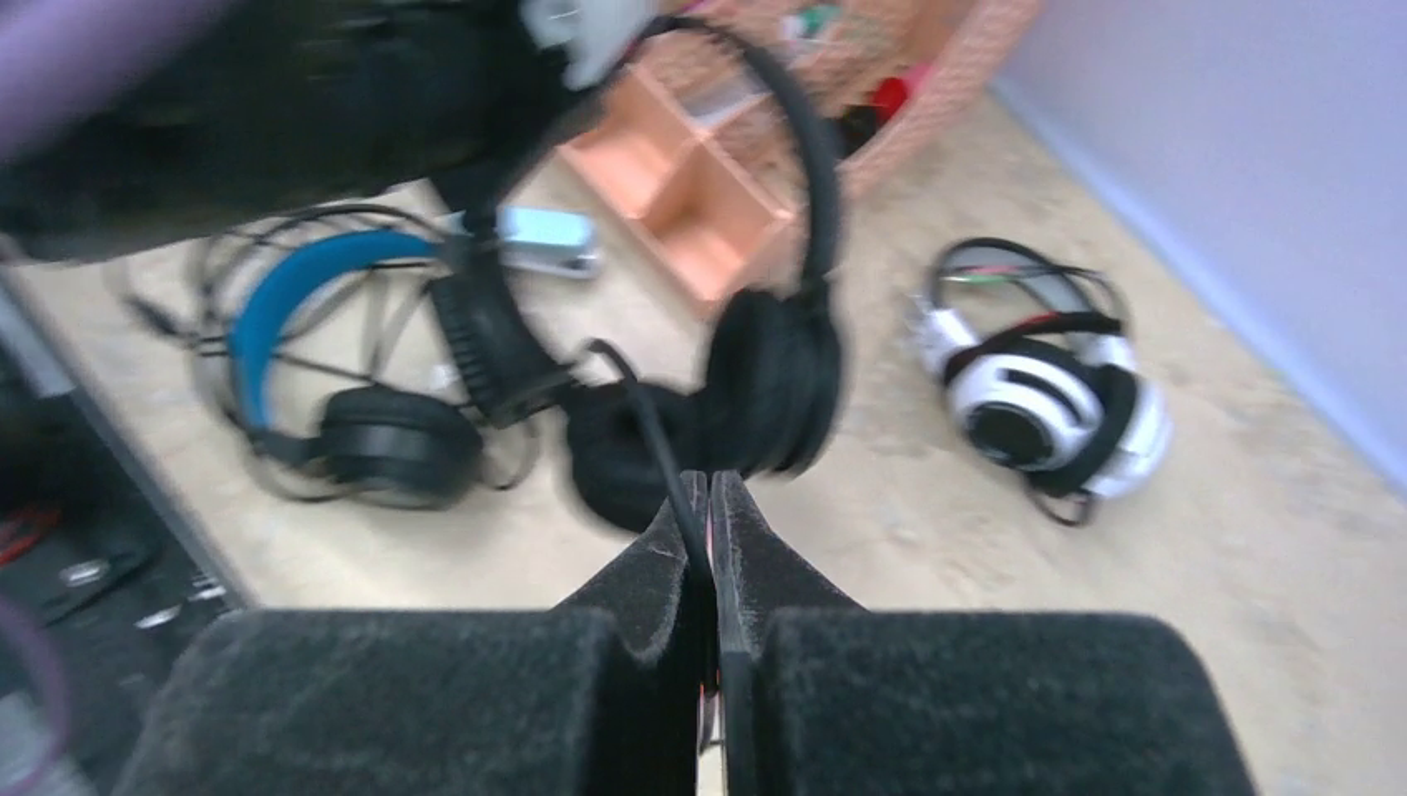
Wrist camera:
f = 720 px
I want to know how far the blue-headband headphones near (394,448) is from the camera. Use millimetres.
About 396 millimetres from the camera.
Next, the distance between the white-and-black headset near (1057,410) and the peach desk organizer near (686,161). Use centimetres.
29.9 centimetres or so.
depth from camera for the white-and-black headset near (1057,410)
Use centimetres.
Approximately 46.7 centimetres.
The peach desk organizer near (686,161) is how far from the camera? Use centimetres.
The depth is 49.7 centimetres.
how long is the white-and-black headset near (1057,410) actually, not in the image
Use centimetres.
close to 21.8 centimetres
